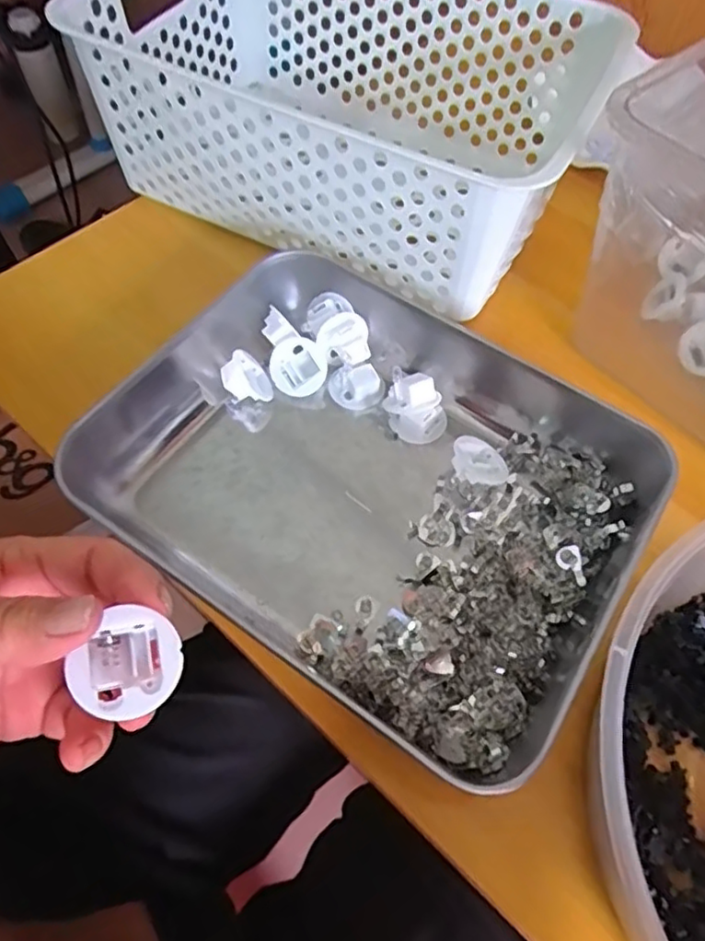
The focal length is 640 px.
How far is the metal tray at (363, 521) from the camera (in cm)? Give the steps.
Opposite edges: (97, 404), (566, 717)
Real size ≈ 29.3 cm
Size in the image = √((566 - 97)² + (717 - 404)²) = 564 px
Depth = focal length × real size / size in the image = 640 × 29.3 / 564 = 33.2 cm
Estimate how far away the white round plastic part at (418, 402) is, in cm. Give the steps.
Opposite edges: (415, 373), (415, 445)
Real size ≈ 4.0 cm
Size in the image = 445 - 373 = 72 px
Depth = focal length × real size / size in the image = 640 × 4.0 / 72 = 35.6 cm
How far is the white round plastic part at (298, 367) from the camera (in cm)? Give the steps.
Opposite edges: (298, 335), (298, 398)
Real size ≈ 3.7 cm
Size in the image = 398 - 335 = 63 px
Depth = focal length × real size / size in the image = 640 × 3.7 / 63 = 37.6 cm
